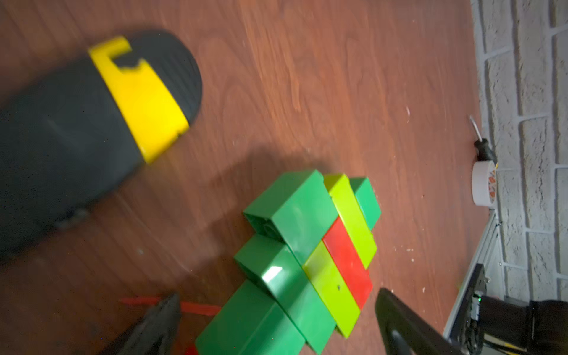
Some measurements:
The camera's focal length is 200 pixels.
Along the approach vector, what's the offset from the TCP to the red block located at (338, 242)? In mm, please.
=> About 24 mm along the axis.
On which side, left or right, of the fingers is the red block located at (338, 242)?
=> right
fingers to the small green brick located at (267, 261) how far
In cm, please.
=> 1.7 cm from the fingertips.
